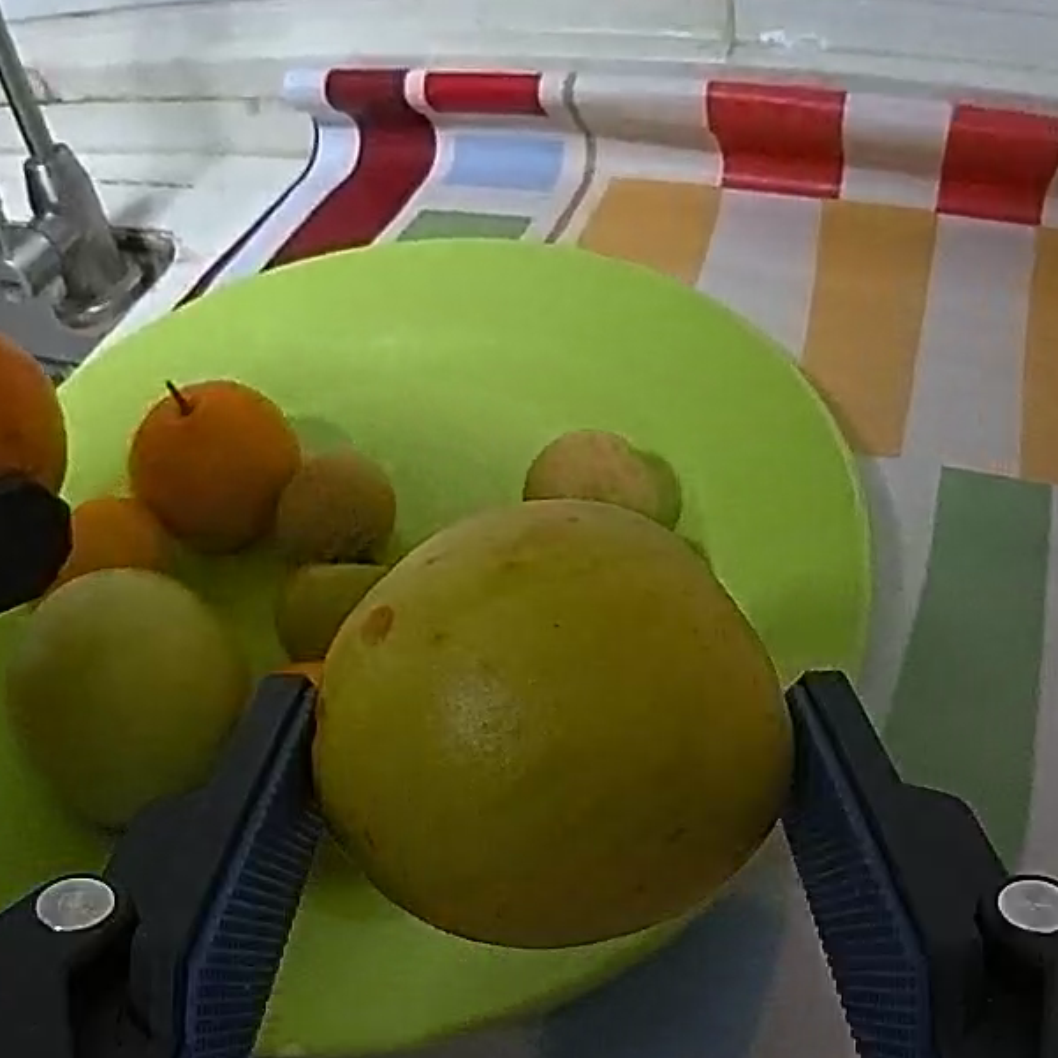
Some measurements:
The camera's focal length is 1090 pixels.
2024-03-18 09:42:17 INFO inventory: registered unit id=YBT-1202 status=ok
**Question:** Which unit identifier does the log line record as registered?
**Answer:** The registered unit identifier is YBT-1202.

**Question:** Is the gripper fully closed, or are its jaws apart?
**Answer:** Open, with its jaws apart

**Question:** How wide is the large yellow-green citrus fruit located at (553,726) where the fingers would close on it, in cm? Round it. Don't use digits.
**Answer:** four centimetres

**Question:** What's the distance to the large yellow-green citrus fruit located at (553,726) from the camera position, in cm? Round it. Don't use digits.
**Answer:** nine centimetres

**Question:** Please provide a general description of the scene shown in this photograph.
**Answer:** Various fruits rest on a bright green surface placed over a multicoloured cloth with striped and rectangular patches. A dark gripper in the foreground is holding a large yellow-green fruit. A metallic fixture stands at the upper left, in front of a pale wall.

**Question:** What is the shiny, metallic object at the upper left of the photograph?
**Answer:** A metal faucet

